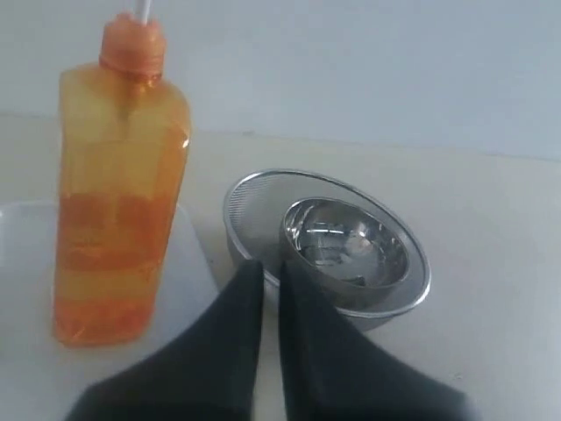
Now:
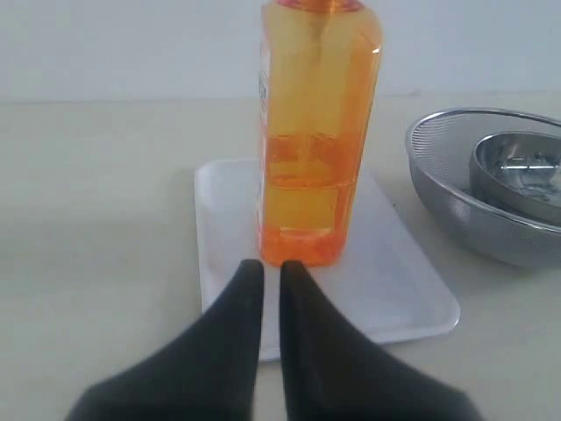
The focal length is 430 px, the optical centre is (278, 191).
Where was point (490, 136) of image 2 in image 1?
[299, 201]
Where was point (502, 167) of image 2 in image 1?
[308, 231]
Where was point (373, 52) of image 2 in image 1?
[184, 145]
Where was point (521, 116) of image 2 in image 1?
[328, 180]
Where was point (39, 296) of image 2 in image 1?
out of view
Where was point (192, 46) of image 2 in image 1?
out of view
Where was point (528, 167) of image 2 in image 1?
[328, 231]
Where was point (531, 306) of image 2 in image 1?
hidden
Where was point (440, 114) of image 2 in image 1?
[258, 174]
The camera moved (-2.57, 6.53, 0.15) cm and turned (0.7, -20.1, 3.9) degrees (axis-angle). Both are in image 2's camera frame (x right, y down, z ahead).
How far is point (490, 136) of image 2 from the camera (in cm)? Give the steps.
Same point in image 1: (299, 201)
Lens distortion: small
Corrected for the turn = (299, 201) rotated by (-0.7, 20.1, -3.9) degrees = (460, 200)
Parallax in y = 200 - 136 = 64 px
Pixels from centre = 200 - 191 = 9 px
Depth = (focal length · move down - pixels from centre · move ahead) / parallax = (430 · 6.53 - 9 · 0.15) / 64 = (2807.9 - 1.35) / 64 = 2806.55 / 64 = 43.9 cm
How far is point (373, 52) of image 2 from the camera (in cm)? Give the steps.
Same point in image 1: (184, 145)
Lens distortion: small
Corrected for the turn = (184, 145) rotated by (-0.7, 20.1, -3.9) degrees = (334, 152)
Parallax in y = 152 - 52 = 100 px
Pixels from centre = 152 - 191 = -39 px
Depth = (focal length · move down - pixels from centre · move ahead) / parallax = (430 · 6.53 - (-39) · 0.15) / 100 = (2807.9 - (-5.85)) / 100 = 2813.75 / 100 = 28.1 cm
